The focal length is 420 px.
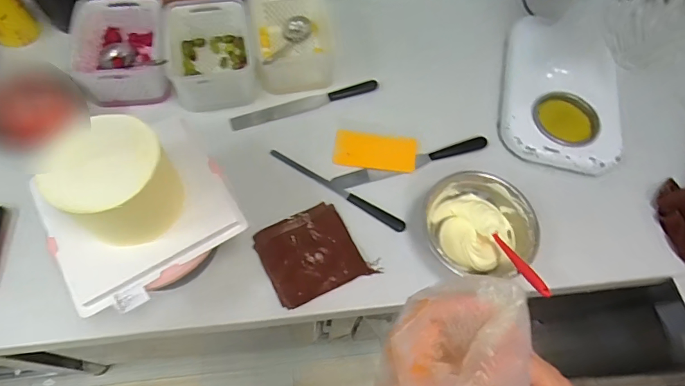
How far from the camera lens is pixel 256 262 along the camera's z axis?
709 millimetres

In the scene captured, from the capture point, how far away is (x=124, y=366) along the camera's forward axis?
1.299m

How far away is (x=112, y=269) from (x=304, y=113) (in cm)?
45.8

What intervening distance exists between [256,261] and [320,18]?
546 millimetres

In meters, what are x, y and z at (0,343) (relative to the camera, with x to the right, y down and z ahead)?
(-0.523, 0.230, 0.648)

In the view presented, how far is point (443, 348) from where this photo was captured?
29.0 centimetres

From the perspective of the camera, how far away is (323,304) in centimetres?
67.8

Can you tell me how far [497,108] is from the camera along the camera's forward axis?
88.6 centimetres

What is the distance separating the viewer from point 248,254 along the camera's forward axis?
0.714m

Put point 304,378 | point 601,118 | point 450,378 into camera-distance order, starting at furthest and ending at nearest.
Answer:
point 304,378 > point 601,118 > point 450,378

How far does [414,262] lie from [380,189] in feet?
0.503

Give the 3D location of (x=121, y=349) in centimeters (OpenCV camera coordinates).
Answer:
(-67.9, 47.8, 130.2)

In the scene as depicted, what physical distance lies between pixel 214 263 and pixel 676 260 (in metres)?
0.800

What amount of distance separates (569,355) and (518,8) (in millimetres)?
1037

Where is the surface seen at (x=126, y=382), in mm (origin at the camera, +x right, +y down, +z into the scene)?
(-657, 575, 1290)

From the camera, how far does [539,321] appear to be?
4.446 ft

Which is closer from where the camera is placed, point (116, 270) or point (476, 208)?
point (116, 270)

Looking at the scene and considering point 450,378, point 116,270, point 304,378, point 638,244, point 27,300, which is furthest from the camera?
point 304,378

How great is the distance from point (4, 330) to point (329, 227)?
1.718 feet

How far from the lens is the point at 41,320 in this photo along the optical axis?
0.656 metres

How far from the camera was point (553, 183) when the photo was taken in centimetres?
80.4

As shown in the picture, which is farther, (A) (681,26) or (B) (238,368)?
(B) (238,368)

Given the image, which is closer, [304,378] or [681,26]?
[681,26]
